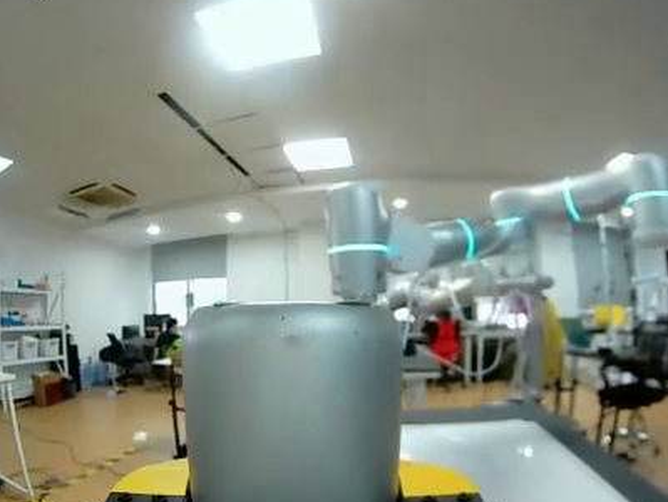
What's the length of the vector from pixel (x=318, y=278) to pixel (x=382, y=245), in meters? 4.468
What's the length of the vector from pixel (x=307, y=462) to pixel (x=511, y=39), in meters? 2.530
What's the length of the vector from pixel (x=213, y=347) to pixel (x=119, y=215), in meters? 5.253
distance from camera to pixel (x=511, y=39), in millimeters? 1782
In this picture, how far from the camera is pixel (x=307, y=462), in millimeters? 60
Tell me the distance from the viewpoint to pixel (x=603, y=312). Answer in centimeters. 359.7
